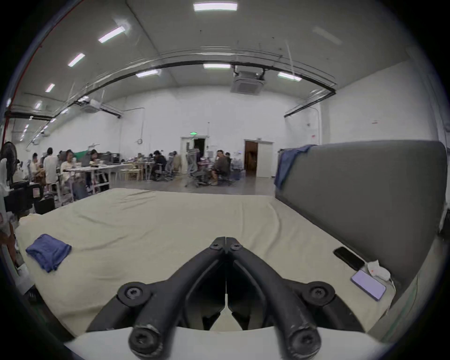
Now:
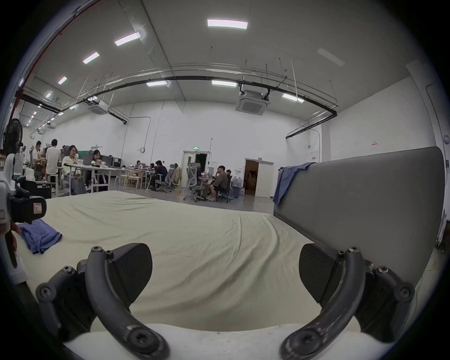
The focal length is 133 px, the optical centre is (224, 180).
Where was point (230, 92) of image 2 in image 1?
[224, 73]
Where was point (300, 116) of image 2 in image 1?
[297, 94]
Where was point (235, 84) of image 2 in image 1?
[229, 66]
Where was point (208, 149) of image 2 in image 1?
[206, 134]
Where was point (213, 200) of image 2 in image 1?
[215, 184]
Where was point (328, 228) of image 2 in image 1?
[329, 213]
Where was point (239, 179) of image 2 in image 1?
[239, 161]
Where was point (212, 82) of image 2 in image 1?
[204, 66]
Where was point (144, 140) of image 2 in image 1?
[141, 131]
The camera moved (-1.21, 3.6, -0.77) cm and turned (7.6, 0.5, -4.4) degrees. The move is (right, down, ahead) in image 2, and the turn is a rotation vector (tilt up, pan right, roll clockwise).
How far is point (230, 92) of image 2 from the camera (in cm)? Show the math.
Match in image 1: (224, 73)
Lens distortion: too large to triangulate
Depth by eye ≈ 609.2 cm
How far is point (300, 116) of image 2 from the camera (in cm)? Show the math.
Match in image 1: (297, 94)
Lens distortion: too large to triangulate
Depth by eye ≈ 695.1 cm
